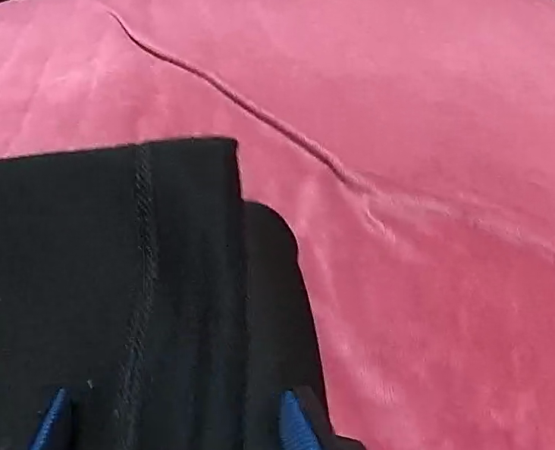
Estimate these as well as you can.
Where in the image can you see the pants?
x=25, y=289
Calculate the distance from point x=131, y=116 to point x=299, y=3.
24.9 cm
